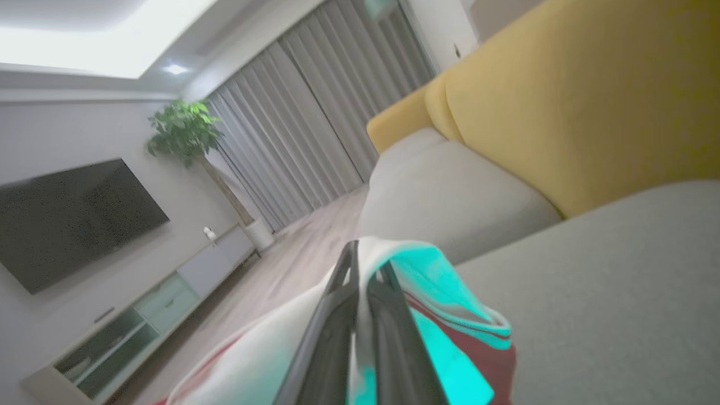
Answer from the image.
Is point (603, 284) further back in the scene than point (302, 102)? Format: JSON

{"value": false}

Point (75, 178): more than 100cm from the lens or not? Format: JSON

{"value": true}

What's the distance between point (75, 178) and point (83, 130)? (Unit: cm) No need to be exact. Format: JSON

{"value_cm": 60}

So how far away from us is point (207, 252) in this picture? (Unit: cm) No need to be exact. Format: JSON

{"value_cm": 262}

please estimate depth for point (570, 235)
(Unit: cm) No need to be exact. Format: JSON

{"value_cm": 39}

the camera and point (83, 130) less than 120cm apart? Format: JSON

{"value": false}

